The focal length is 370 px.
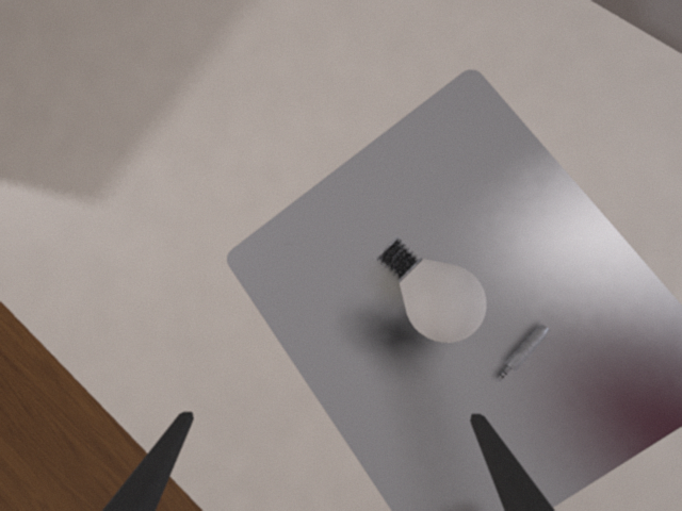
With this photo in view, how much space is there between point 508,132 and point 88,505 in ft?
5.160

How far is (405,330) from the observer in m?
0.306

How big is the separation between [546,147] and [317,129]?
0.628ft

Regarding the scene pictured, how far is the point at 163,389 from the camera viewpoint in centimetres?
33.6

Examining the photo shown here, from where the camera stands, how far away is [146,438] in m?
0.335

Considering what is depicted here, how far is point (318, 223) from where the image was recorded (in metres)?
0.323

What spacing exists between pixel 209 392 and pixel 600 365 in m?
0.321

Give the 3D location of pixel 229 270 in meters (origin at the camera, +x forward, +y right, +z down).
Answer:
(0.333, -0.101, 0.014)

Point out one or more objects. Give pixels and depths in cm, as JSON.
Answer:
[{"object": "plug", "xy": [524, 350], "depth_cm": 28.2}, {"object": "bulb", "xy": [436, 294], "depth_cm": 25.0}]

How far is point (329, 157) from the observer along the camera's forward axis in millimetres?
326

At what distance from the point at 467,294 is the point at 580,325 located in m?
0.111

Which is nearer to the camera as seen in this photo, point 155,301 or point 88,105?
point 155,301

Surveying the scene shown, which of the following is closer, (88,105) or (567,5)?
(567,5)

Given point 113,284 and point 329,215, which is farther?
point 113,284

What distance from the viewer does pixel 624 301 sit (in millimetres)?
282

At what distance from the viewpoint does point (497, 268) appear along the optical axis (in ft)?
0.978

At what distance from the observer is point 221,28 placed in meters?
0.350

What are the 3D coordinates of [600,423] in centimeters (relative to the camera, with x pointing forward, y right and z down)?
(28.0, 19.7, 12.7)
